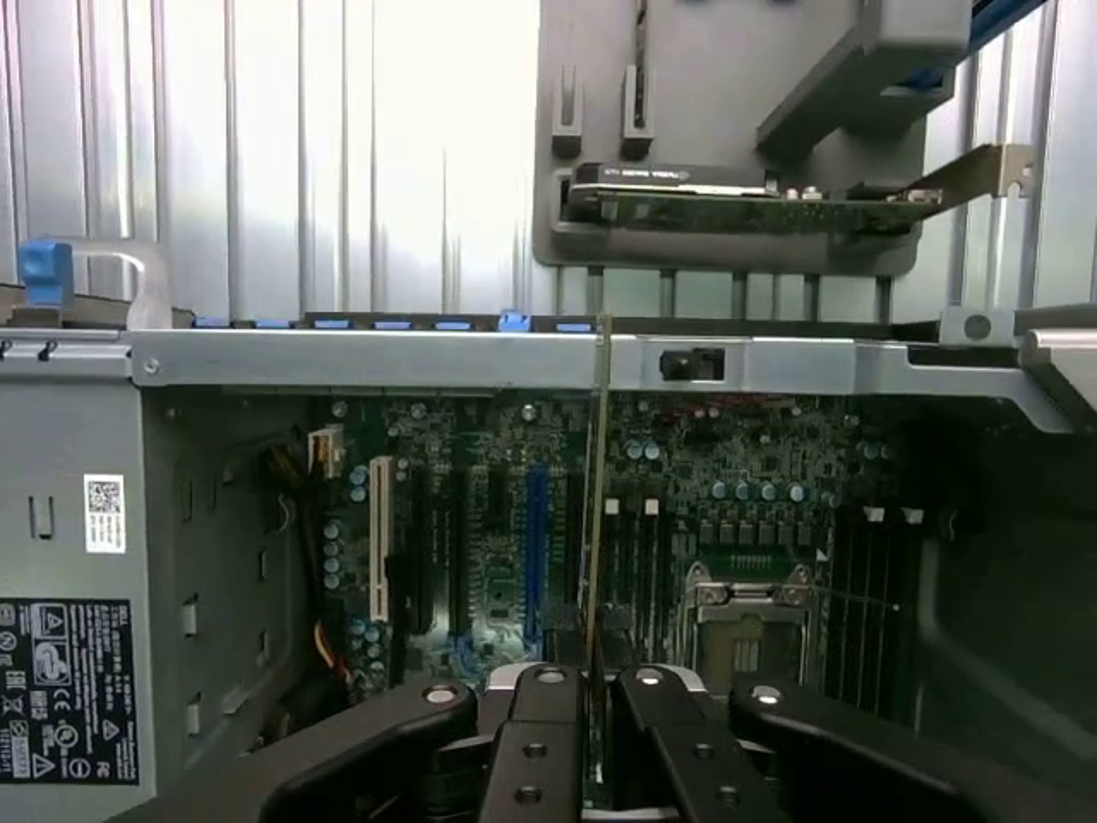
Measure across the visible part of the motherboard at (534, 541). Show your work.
True span ≈ 27.4 cm
Edges: (322, 549), (833, 532)
Span in pixels = √((833 − 322)² + (549 − 532)²) = 511 px
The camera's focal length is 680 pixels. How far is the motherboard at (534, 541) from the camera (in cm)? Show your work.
Depth = focal length × true span ÷ span in pixels = 680 × 27.4 ÷ 511 = 36.5 cm
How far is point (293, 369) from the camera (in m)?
0.206
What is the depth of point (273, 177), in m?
0.363
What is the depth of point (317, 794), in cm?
8.1
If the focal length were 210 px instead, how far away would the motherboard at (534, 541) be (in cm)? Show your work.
Depth = focal length × true span ÷ span in pixels = 210 × 27.4 ÷ 511 = 11.3 cm
